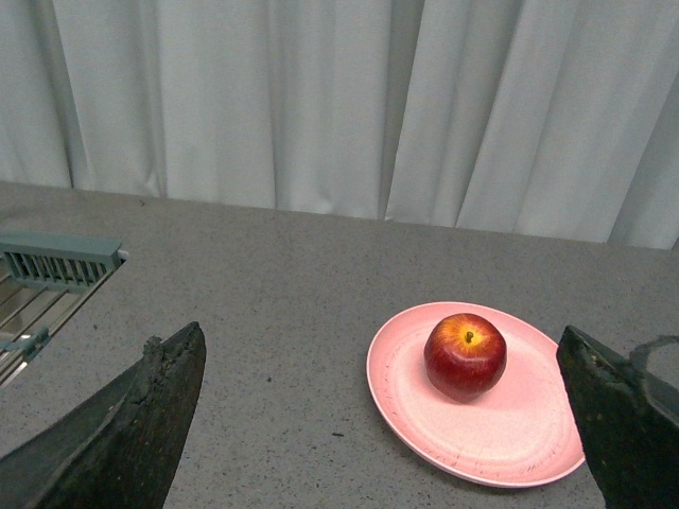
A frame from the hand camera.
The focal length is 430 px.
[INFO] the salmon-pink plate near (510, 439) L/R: Right.
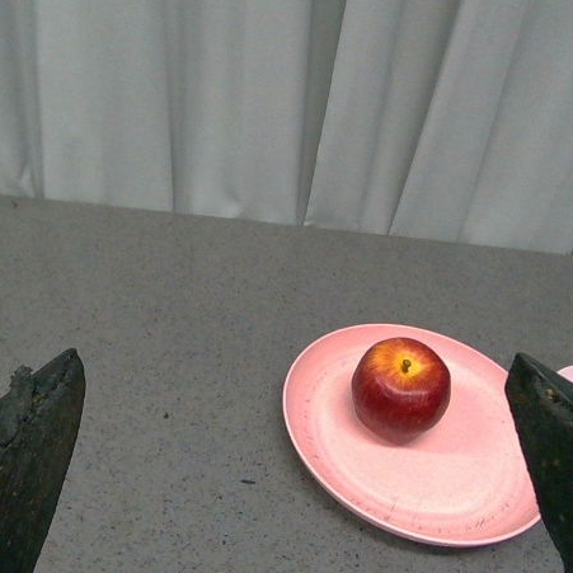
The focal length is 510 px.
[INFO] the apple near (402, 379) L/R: Right.
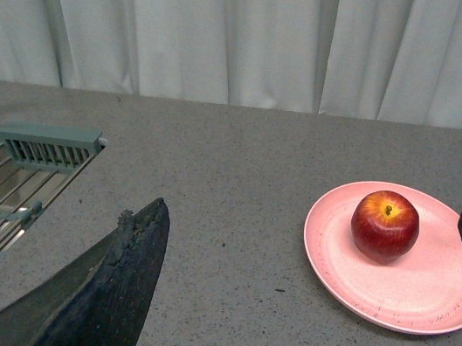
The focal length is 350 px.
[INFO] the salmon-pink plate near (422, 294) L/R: Right.
